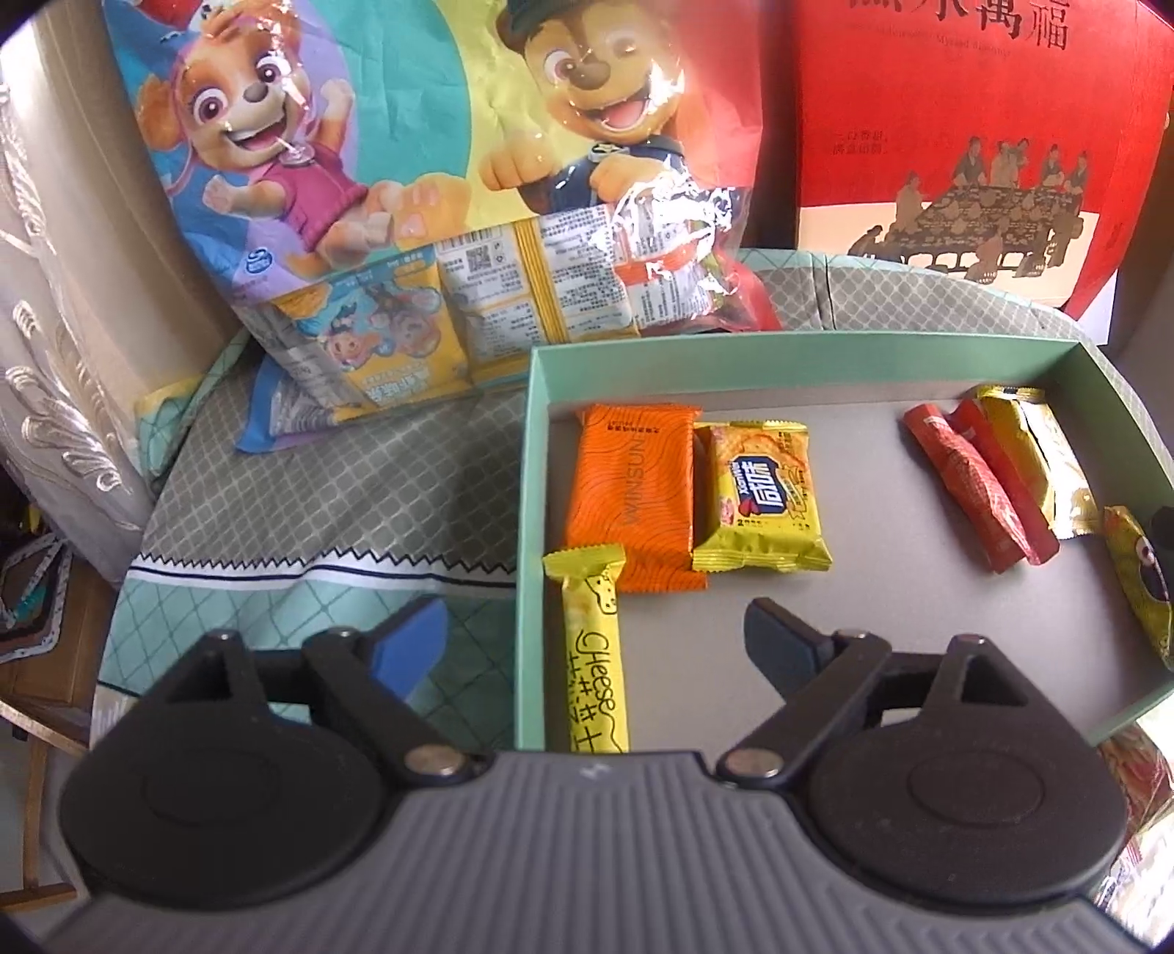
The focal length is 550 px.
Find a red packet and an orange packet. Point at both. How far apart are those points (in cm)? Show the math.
Red packet: at (968, 478), depth ≈ 25.1 cm
Orange packet: at (633, 472), depth ≈ 26.5 cm
Difference across the image ≈ 18.7 cm
Depth difference = 26.5 − 25.1 = 1.4 cm
Total distance = √(difference across the image² + depth difference²) = √(18.7² + 1.4²) = 18.8 cm
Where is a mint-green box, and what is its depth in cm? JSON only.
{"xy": [821, 376], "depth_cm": 29.3}
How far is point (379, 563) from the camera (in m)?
0.26
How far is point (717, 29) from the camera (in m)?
0.23
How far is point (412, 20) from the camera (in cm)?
19.4
